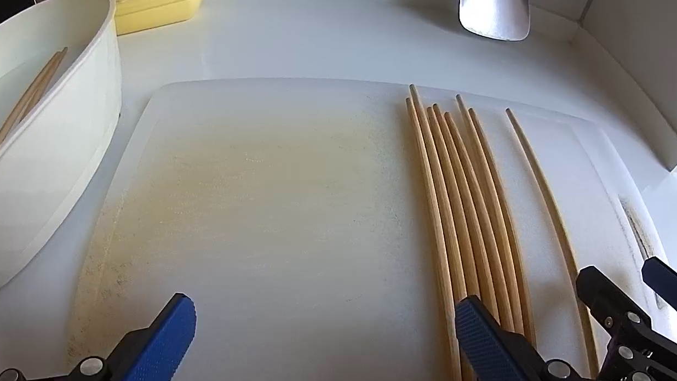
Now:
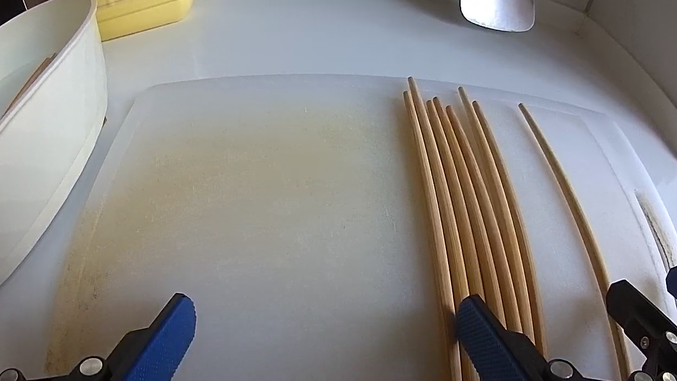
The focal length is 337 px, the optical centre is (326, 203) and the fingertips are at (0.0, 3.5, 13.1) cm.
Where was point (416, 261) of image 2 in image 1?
[417, 261]
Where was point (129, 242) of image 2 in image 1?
[152, 235]
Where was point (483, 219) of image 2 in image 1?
[479, 221]
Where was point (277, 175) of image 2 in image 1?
[292, 174]
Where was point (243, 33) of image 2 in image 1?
[252, 36]
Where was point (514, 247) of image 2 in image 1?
[506, 248]
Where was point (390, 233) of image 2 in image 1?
[393, 233]
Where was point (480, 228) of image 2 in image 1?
[476, 231]
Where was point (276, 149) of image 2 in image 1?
[289, 150]
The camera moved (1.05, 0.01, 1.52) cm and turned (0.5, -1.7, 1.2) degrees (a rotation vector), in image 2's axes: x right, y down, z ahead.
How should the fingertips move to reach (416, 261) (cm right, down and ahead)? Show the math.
In image 1: (417, 261)
Lens distortion: too large to triangulate
Estimated depth: about 13.6 cm
Right of the camera: about 3.8 cm
Down from the camera: about 2.4 cm
From the fingertips = (right, down, depth) - fingertips = (3.8, 2.4, 13.6) - (0.0, 3.5, 13.1) = (3.8, -1.1, 0.5) cm
Would the fingertips close on that exact spot? maybe
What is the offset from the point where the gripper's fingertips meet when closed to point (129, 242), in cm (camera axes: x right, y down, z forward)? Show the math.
In image 1: (152, 235)
Lens distortion: too large to triangulate
Estimated depth: about 13.6 cm
Right of the camera: about -9.1 cm
Down from the camera: about 1.8 cm
From the fingertips = (right, down, depth) - fingertips = (-9.1, 1.8, 13.6) - (0.0, 3.5, 13.1) = (-9.1, -1.7, 0.5) cm
Would the fingertips close on that exact spot? no
